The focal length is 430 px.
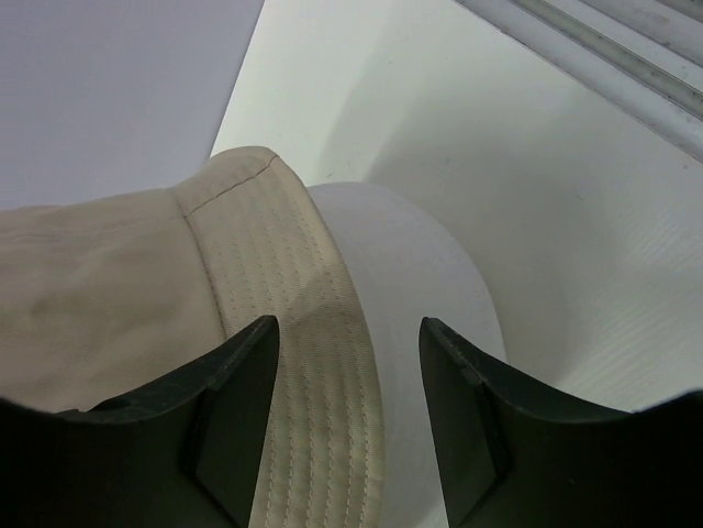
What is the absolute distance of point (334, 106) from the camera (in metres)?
0.414

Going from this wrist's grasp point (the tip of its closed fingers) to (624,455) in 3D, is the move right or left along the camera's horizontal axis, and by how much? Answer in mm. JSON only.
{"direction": "right", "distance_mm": 29}

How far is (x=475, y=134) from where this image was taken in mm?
304

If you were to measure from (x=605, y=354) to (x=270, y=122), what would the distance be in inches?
16.02

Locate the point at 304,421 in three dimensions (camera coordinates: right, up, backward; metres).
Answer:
(-0.015, -0.055, -0.149)

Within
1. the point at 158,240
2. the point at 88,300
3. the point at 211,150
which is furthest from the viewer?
the point at 211,150

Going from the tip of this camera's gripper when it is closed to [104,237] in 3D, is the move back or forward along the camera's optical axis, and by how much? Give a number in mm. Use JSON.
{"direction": "forward", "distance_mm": 20}

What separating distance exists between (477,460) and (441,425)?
0.031 meters

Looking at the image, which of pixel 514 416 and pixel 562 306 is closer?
pixel 514 416

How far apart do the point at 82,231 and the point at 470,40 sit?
27.6 centimetres

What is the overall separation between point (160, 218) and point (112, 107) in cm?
43.0

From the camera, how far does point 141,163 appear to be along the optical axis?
587mm

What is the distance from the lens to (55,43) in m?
0.444

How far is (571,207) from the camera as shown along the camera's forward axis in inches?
10.09

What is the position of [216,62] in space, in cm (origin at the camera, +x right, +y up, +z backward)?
(-16.6, 25.1, -53.8)

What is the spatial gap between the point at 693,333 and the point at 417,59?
26.0 cm

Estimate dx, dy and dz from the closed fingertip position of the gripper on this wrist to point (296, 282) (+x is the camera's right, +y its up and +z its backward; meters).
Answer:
(-0.016, 0.012, -0.006)

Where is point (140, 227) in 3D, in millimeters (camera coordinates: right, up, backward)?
(-85, 14, -175)

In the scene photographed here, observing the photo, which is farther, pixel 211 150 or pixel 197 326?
pixel 211 150

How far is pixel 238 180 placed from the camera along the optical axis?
7.23 inches

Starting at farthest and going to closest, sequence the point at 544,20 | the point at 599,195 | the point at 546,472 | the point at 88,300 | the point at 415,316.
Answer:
the point at 544,20 > the point at 599,195 > the point at 415,316 > the point at 88,300 > the point at 546,472

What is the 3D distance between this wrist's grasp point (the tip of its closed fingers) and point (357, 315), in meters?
0.006

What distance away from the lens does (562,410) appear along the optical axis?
0.212 ft

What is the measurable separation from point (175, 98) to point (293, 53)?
183mm

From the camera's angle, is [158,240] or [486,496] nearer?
[486,496]

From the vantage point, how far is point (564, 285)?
0.853 feet

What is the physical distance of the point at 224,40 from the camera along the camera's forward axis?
20.59 inches
